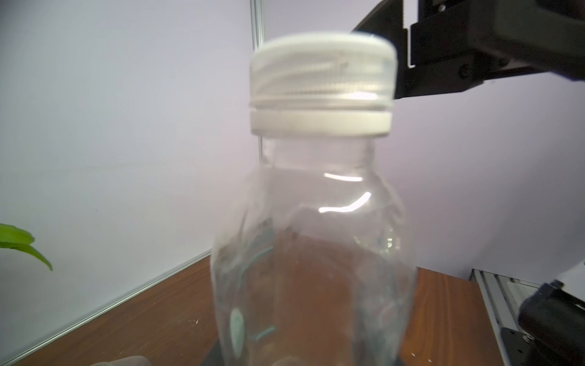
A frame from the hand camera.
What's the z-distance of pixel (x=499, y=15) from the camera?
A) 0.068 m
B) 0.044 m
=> A) 0.068 m
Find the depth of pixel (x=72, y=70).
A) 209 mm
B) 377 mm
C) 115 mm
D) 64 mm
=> B) 377 mm
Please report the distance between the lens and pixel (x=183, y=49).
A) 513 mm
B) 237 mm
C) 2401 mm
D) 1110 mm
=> A) 513 mm
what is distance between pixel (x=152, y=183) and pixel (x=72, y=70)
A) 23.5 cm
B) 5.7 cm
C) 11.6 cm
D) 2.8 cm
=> A) 23.5 cm
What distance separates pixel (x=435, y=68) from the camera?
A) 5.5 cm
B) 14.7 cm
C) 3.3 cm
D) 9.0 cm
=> B) 14.7 cm
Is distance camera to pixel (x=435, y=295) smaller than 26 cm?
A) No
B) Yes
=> A) No
